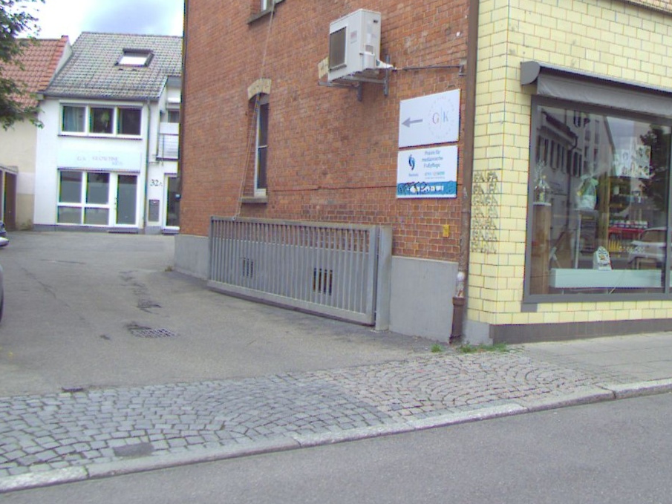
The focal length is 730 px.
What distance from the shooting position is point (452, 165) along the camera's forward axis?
28.6 feet

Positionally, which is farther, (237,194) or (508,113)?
(237,194)

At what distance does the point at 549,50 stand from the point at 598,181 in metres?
2.04

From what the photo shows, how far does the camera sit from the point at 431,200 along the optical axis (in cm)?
906

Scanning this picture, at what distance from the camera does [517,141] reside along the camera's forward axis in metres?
8.29

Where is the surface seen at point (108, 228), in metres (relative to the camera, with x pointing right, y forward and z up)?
(-9.04, 28.71, 0.91)

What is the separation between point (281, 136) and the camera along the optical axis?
1252 centimetres

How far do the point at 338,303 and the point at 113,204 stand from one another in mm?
21497

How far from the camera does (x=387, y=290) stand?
9700mm

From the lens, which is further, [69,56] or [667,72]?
[69,56]

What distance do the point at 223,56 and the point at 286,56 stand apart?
2.83 metres

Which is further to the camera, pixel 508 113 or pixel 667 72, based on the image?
pixel 667 72

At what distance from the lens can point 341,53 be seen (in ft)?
32.4

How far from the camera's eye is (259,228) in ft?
40.6

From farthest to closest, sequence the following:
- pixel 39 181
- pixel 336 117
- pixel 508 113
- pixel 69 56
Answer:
pixel 69 56, pixel 39 181, pixel 336 117, pixel 508 113

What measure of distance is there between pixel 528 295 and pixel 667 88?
138 inches

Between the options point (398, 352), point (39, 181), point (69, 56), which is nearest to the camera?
point (398, 352)

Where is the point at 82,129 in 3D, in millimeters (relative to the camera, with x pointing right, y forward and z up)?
(-10348, 29293, 4803)

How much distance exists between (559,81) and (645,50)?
6.19 ft

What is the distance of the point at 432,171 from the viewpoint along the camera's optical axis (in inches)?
355

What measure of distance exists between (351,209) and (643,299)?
13.3 ft

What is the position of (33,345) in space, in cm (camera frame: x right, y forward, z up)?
(-314, 752, -93)

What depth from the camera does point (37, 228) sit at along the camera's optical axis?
2738 centimetres
